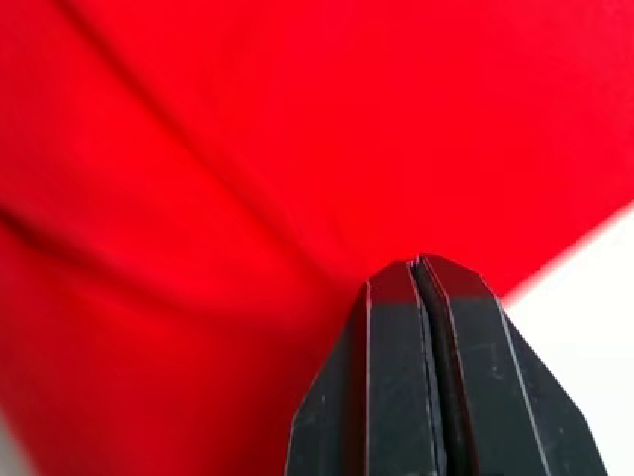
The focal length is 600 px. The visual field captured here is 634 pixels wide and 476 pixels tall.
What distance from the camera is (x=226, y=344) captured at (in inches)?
3.79

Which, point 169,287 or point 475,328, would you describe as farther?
point 169,287

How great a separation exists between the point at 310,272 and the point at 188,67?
0.044m

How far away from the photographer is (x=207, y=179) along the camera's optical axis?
10.4 cm

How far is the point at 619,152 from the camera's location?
0.128 meters

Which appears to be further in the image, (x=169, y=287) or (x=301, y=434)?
(x=169, y=287)

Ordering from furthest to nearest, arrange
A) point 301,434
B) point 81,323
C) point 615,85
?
point 615,85 → point 81,323 → point 301,434

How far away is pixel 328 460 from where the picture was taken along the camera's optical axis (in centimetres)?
5.9

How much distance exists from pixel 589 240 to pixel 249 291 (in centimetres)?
6.9

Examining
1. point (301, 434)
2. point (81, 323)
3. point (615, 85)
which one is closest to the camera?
point (301, 434)

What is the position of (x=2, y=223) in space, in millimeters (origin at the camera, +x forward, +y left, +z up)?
(94, 47, 2)

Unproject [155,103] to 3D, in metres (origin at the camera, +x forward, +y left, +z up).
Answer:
(0.107, 0.028, 0.024)

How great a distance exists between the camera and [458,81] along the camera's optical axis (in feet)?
0.414

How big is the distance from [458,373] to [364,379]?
0.033ft

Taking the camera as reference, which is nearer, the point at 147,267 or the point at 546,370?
the point at 546,370

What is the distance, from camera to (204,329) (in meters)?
0.097

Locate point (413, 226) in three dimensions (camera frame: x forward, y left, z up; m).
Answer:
(0.109, -0.018, 0.002)

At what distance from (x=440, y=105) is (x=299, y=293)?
5.2cm

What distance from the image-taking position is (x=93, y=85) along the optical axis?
0.108 m

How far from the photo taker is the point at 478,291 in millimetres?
76

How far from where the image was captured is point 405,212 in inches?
4.32

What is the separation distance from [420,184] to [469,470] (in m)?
0.066
